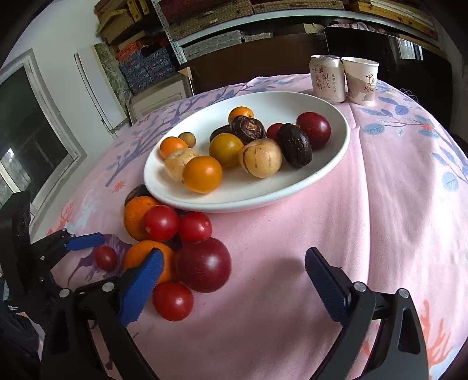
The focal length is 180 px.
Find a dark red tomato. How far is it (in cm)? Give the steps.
Location: (195, 227)
Endpoints: (179, 229), (211, 224)
Size in the image = sqrt((211 - 179)^2 + (229 - 224)^2) = 32 px
Physical size: about 2.6 cm
Depth = focal length * physical size / size in the image = 180 * 2.6 / 32 = 14.6 cm
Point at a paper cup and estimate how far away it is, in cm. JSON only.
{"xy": [359, 72], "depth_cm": 18.1}
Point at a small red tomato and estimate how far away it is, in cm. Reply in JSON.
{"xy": [173, 300], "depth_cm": 10.1}
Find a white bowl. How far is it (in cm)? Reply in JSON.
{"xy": [239, 191], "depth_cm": 16.9}
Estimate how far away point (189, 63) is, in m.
0.905
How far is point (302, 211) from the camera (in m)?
0.142
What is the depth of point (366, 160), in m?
0.152
